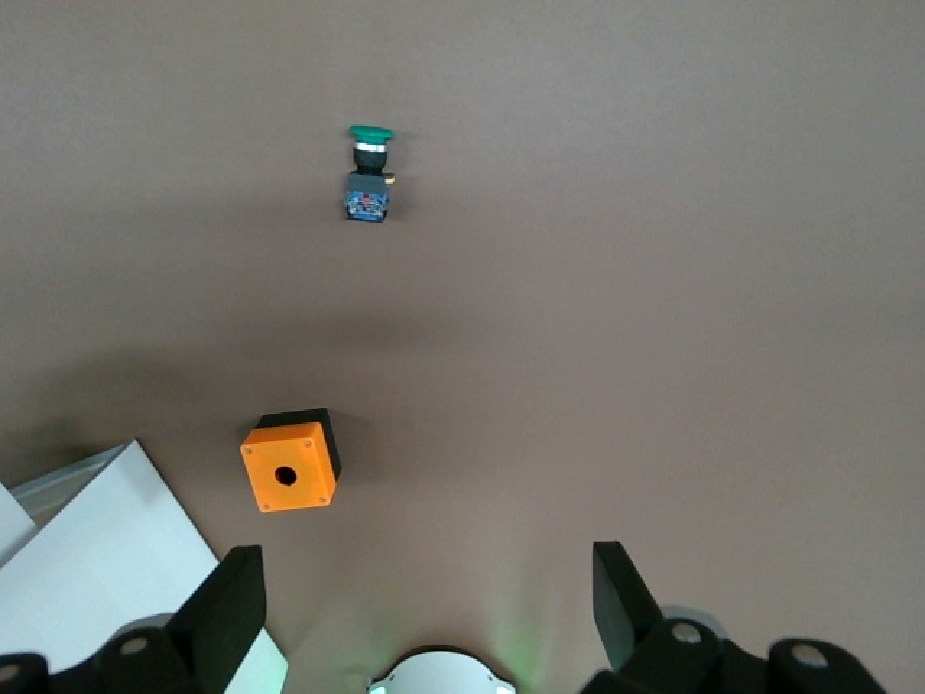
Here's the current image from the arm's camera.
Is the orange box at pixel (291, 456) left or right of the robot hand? left
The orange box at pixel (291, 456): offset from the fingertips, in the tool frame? 0.153 m to the left, 0.085 m down and 0.365 m forward
